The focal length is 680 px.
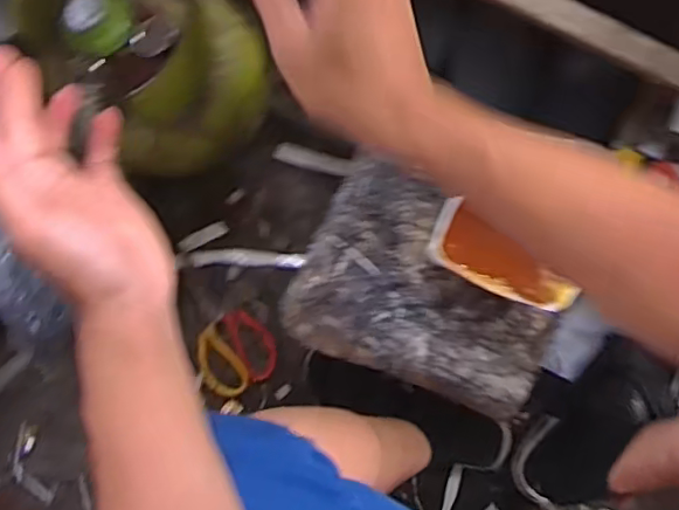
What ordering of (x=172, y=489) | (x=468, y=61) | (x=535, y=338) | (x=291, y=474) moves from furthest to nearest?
(x=468, y=61) → (x=535, y=338) → (x=291, y=474) → (x=172, y=489)

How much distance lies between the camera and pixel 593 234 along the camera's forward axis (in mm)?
344

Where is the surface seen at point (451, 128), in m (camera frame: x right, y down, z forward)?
(0.056, -0.063, 0.339)

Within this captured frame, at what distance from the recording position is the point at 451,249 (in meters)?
0.613

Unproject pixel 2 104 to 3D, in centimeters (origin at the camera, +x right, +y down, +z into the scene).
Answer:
(-18.9, -8.4, 38.7)

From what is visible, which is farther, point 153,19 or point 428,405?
point 428,405

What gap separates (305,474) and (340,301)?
214mm

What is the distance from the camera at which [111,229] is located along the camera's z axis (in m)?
0.363

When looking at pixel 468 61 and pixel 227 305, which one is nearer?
pixel 468 61

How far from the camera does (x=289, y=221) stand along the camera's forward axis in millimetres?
940

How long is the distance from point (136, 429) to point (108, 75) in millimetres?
420

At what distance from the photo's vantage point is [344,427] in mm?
602

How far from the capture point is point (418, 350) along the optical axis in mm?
659

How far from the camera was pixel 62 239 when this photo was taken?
0.343 metres

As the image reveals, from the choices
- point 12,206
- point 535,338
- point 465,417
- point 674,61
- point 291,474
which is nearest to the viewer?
point 12,206

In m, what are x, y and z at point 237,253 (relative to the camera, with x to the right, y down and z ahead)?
(-0.139, -0.003, 0.942)

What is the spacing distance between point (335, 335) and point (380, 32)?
0.382 metres

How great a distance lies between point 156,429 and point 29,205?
139 millimetres

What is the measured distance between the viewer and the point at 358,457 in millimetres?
595

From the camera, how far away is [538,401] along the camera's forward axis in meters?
0.990

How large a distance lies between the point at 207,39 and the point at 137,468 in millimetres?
475

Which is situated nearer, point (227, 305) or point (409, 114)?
point (409, 114)

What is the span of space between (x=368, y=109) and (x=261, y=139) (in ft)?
2.003
